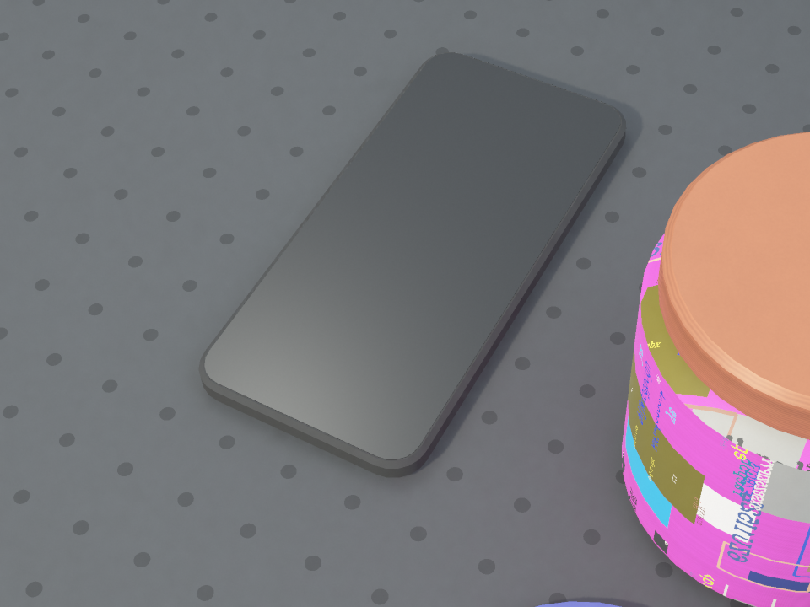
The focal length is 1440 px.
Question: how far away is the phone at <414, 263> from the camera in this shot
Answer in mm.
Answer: 441

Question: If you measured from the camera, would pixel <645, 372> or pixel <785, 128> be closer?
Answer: pixel <645, 372>

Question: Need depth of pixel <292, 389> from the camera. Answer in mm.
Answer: 416

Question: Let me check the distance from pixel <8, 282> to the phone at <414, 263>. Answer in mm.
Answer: 130

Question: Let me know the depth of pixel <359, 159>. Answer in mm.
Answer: 468

